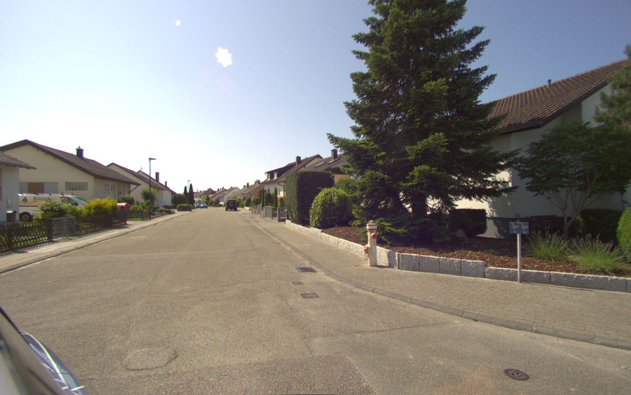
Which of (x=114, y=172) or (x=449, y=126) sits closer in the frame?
(x=449, y=126)

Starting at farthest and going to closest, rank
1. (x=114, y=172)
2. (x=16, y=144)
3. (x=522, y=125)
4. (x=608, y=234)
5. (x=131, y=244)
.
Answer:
(x=114, y=172) > (x=16, y=144) > (x=131, y=244) > (x=522, y=125) > (x=608, y=234)

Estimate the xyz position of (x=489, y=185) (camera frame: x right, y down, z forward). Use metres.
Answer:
(5.59, -0.33, 10.27)

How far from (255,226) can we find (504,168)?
51.0 ft

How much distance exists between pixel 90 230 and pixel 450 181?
673 inches

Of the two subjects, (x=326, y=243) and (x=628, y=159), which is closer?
(x=628, y=159)

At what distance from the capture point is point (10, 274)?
7231mm

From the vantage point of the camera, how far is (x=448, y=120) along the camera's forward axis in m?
9.86

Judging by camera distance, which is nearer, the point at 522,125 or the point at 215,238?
the point at 522,125

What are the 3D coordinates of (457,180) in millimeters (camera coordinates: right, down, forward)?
(3803, -403, 8468)

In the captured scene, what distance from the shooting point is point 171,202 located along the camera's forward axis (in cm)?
7280

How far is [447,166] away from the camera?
945cm

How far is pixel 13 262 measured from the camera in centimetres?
835

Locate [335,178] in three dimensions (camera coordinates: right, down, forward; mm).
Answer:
(1298, -925, 17523)

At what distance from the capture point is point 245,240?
13.3 m

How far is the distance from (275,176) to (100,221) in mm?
41382

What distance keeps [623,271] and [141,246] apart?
13.0 meters

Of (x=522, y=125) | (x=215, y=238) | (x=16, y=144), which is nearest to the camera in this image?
(x=522, y=125)

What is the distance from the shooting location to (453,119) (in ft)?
37.5

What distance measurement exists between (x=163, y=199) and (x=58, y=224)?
50731 millimetres

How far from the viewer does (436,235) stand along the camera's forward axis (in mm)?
9060

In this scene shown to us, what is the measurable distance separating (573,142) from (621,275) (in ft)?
13.0

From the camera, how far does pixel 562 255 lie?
677 centimetres
